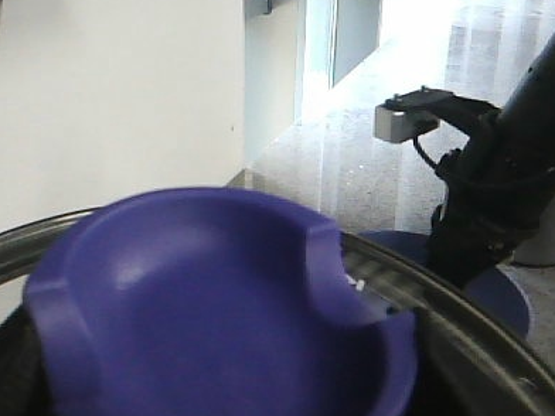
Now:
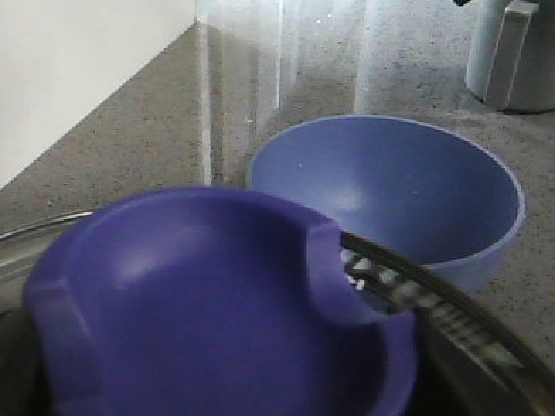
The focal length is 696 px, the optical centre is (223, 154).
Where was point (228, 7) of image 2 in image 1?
[272, 156]
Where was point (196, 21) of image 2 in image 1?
[243, 168]
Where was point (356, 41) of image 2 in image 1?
[383, 192]
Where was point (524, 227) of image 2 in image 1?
hidden
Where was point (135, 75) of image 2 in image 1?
hidden
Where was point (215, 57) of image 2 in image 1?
hidden
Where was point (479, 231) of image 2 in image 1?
hidden
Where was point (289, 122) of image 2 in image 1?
hidden
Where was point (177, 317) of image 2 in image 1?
moved
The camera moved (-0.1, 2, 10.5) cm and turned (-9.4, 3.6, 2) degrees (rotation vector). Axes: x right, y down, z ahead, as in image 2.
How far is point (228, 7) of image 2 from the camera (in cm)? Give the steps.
Match in image 1: (272, 156)
Lens distortion: small
With the camera's turn undone = (272, 156) rotated by (9.4, -3.6, -2) degrees = (226, 40)
Disparity in y = 40 - 7 = 33 px
Pixels from centre = 40 - 154 = -114 px
Depth = (focal length × move down - pixels from centre × move ahead) / disparity = (696 × 2 - (-114) × 10.5) / 33 = (1392 - (-1197)) / 33 = 2589 / 33 = 78.5 cm
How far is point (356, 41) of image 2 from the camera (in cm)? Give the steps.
Match in image 1: (383, 192)
Lens distortion: small
With the camera's turn undone = (383, 192) rotated by (9.4, -3.6, -2) degrees = (337, 73)
Disparity in y = 73 - 41 = 32 px
Pixels from centre = 73 - 154 = -81 px
Depth = (focal length × move down - pixels from centre × move ahead) / disparity = (696 × 2 - (-81) × 10.5) / 32 = (1392 - (-850.5)) / 32 = 2242.5 / 32 = 70.1 cm
